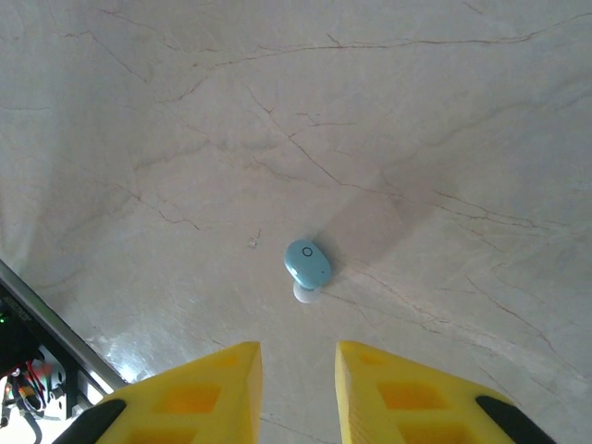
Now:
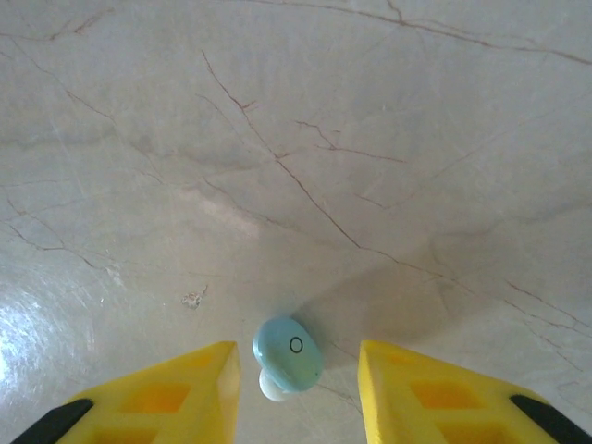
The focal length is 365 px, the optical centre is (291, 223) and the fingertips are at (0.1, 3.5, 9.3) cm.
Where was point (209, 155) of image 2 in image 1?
[255, 144]
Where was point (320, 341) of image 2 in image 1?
[329, 258]
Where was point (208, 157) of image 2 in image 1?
[255, 145]
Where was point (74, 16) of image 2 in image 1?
[190, 84]
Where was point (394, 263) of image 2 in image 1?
[363, 191]
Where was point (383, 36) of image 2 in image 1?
[332, 56]
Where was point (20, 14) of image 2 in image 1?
[167, 89]
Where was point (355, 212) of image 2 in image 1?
[335, 161]
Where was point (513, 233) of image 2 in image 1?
[428, 155]
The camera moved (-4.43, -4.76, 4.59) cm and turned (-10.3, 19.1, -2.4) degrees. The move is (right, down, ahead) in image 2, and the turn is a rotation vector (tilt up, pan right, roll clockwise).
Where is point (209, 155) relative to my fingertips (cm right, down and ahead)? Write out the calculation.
In image 1: (255, 144)
Lens distortion: small
With the camera's turn undone = (255, 144) rotated by (10.3, -19.1, 2.4) degrees = (121, 55)
Parallax in y = 55 - 155 = -100 px
Pixels from centre = 55 - 223 = -168 px
Depth = (focal length * move down - pixels from centre * move ahead) / parallax = (365 * (-4.76) - (-168) * 4.59) / (-100) = (-1737.4 - (-771.12)) / (-100) = -966.28 / (-100) = 9.7 cm
Right of the camera = (x - centre x) * depth / focal length = (209 - 291) * 9.7 / 365 = -2.2 cm
Down from the camera = (y - centre y) * depth / focal length = (155 - 223) * 9.7 / 365 = -1.8 cm
From the fingertips = (right, down, depth) - fingertips = (-2.2, -1.8, 9.7) - (0.1, 3.5, 9.3) = (-2.3, -5.3, 0.4) cm
Would closing now pinch that exact spot? no
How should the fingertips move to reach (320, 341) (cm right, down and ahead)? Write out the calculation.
In image 1: (329, 258)
Lens distortion: small
With the camera's turn undone = (329, 258) rotated by (10.3, -19.1, 2.4) degrees = (205, 191)
Parallax in y = 191 - 341 = -150 px
Pixels from centre = 191 - 223 = -32 px
Depth = (focal length * move down - pixels from centre * move ahead) / parallax = (365 * (-4.76) - (-32) * 4.59) / (-150) = (-1737.4 - (-146.88)) / (-150) = -1590.52 / (-150) = 10.6 cm
Right of the camera = (x - centre x) * depth / focal length = (320 - 291) * 10.6 / 365 = 0.8 cm
Down from the camera = (y - centre y) * depth / focal length = (341 - 223) * 10.6 / 365 = 3.4 cm
From the fingertips = (right, down, depth) - fingertips = (0.8, 3.4, 10.6) - (0.1, 3.5, 9.3) = (0.7, -0.1, 1.3) cm
Would closing now pinch that exact spot? maybe
